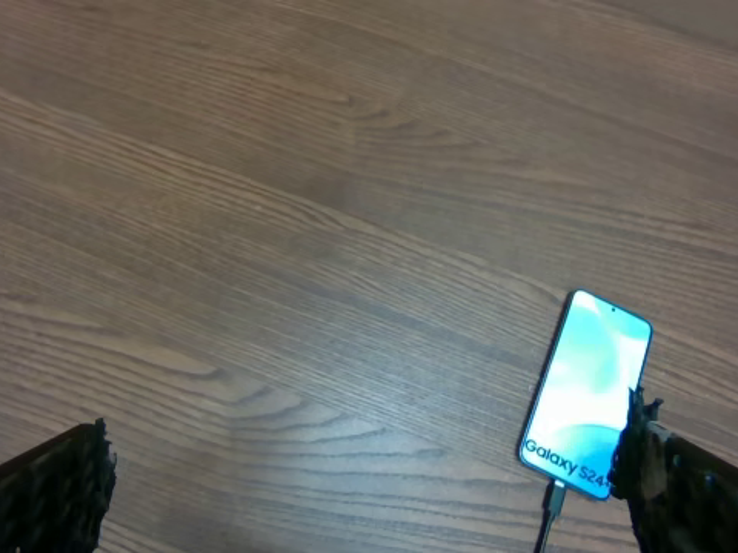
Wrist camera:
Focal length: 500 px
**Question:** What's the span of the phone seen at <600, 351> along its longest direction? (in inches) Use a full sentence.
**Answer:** The actual length of the phone seen at <600, 351> is close to 6.0 in.

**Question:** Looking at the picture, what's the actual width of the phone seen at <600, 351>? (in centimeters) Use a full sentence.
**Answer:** The width of the phone seen at <600, 351> is 7.1 cm.

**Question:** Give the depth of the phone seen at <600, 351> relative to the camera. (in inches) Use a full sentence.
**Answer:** From the viewpoint of this photo, the phone seen at <600, 351> is 16.2 in away.

